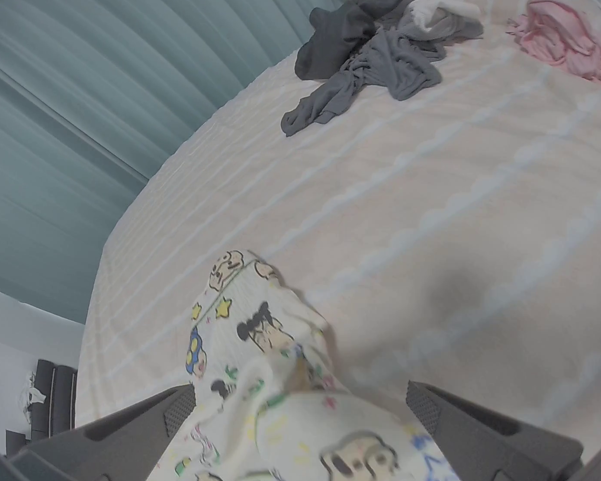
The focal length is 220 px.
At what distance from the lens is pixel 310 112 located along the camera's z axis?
347mm

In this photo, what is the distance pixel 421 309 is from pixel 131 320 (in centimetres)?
49.4

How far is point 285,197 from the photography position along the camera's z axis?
0.28 meters

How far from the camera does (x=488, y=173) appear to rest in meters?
0.16

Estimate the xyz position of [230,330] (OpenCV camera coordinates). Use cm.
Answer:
(-6.5, 8.2, 19.0)

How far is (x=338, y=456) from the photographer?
8.4 centimetres

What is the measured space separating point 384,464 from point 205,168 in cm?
60.2

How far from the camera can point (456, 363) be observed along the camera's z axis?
0.11 m

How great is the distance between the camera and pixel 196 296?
27.8 centimetres

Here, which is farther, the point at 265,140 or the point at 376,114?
the point at 265,140

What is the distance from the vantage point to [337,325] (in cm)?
16.1

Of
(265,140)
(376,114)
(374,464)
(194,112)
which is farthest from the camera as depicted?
(194,112)

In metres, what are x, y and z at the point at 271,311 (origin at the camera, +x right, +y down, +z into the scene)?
(-0.025, 0.061, 0.185)

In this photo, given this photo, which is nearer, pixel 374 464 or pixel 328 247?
pixel 374 464

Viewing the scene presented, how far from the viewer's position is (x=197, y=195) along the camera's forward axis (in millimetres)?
460

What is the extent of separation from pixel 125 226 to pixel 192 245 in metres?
0.72

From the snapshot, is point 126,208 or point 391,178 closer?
point 391,178

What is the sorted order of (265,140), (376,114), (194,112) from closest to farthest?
(376,114) < (265,140) < (194,112)

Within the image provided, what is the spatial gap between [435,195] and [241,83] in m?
1.28

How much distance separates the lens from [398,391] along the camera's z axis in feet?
0.38

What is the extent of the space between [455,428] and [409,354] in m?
0.08

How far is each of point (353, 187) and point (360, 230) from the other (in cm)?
5.5

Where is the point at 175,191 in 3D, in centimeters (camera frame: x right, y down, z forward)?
(-34.9, -14.7, 58.1)
